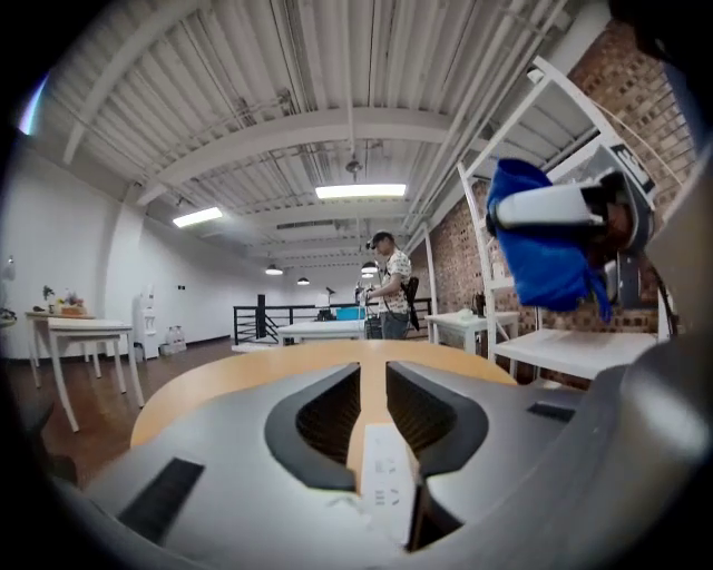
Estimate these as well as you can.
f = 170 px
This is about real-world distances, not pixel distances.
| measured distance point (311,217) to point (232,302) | 2.70m. |
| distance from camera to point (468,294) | 2.13m. |
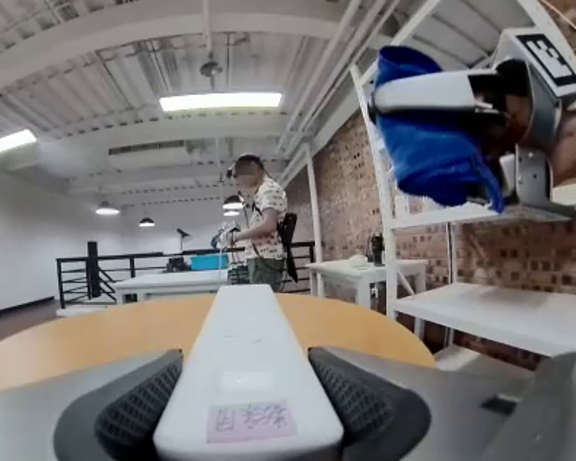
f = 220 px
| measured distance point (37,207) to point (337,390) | 4.39m. |
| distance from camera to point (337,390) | 0.08m. |
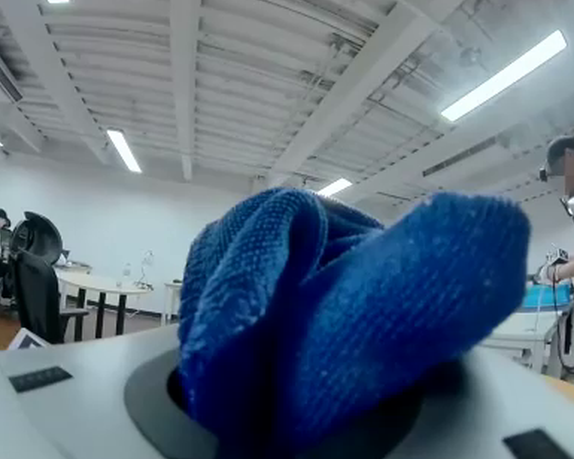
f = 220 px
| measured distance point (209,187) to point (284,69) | 2.42m. |
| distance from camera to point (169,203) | 3.38m. |
